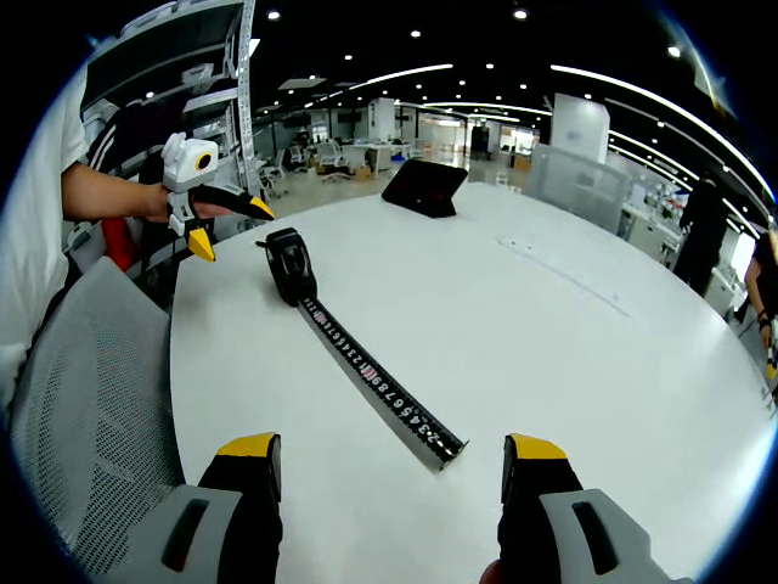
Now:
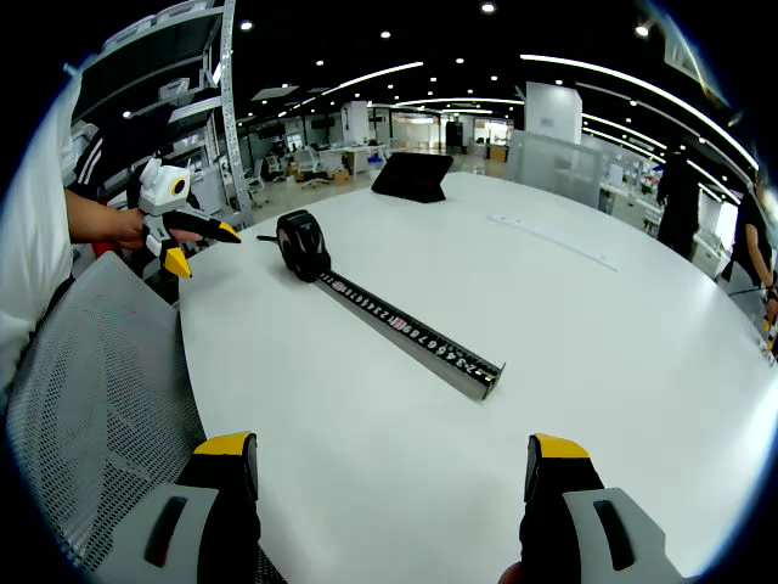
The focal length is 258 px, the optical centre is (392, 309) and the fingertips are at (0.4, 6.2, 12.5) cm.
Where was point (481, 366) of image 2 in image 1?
[444, 437]
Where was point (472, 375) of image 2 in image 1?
[432, 446]
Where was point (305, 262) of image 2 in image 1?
[289, 286]
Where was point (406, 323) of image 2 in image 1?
[377, 373]
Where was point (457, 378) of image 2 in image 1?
[417, 445]
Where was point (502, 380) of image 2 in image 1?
[464, 453]
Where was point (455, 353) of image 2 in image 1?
[420, 417]
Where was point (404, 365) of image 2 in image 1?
[369, 417]
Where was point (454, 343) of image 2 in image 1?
[420, 406]
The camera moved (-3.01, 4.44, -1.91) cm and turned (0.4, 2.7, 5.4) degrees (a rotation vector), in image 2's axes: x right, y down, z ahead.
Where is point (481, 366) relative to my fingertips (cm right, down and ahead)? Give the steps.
Same point in image 1: (444, 437)
Lens distortion: too large to triangulate
Depth ~ 18.4 cm
Right of the camera ~ 6.7 cm
Down from the camera ~ 4.3 cm
Offset = (right, down, depth) - fingertips = (6.7, 4.3, 18.4) - (0.4, 6.2, 12.5) = (6.3, -1.9, 5.9) cm
Between the fingers? no
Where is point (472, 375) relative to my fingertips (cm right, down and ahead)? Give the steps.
Same point in image 1: (432, 446)
Lens distortion: too large to triangulate
Depth ~ 18.1 cm
Right of the camera ~ 5.9 cm
Down from the camera ~ 4.9 cm
Offset = (right, down, depth) - fingertips = (5.9, 4.9, 18.1) - (0.4, 6.2, 12.5) = (5.5, -1.3, 5.6) cm
Between the fingers? no
